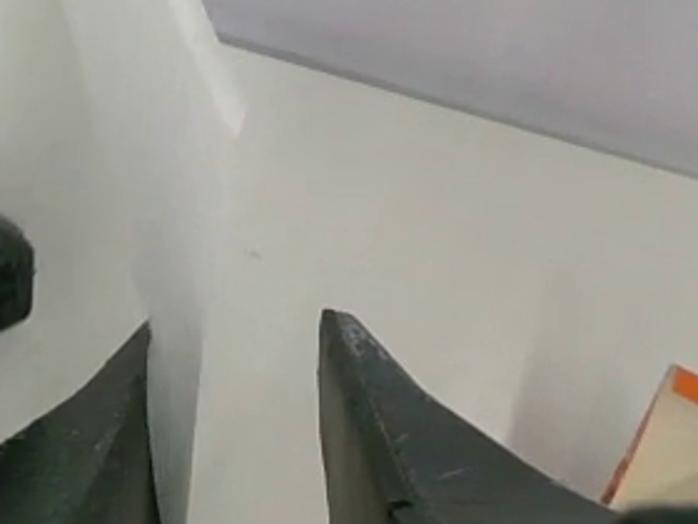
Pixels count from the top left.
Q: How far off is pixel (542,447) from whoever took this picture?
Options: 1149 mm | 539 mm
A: 539 mm
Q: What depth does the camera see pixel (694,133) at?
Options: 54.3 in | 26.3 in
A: 26.3 in
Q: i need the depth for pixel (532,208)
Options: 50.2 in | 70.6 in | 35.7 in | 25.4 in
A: 25.4 in
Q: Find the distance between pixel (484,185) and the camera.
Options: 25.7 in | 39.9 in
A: 25.7 in
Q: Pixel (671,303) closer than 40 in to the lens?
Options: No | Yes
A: Yes
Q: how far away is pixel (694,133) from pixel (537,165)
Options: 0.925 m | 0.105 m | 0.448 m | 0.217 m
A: 0.105 m
